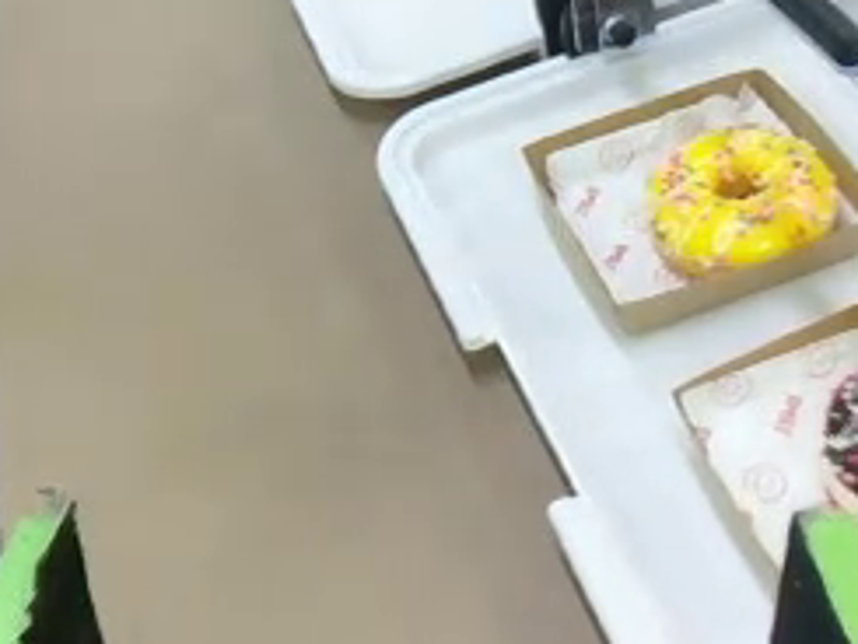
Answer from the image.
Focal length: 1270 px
**Question:** Camera distance of the white tray seen at (681, 603)?
**Answer:** 47.0 cm

**Question:** Before I do anything, I need to know how wide the yellow donut is.
**Answer:** 9.0 cm

**Question:** Any idea how far the white tray seen at (681, 603) is from the yellow donut seen at (744, 197)?
**Answer:** 21.2 cm

**Question:** Let me know the depth of the yellow donut.
**Answer:** 59.9 cm

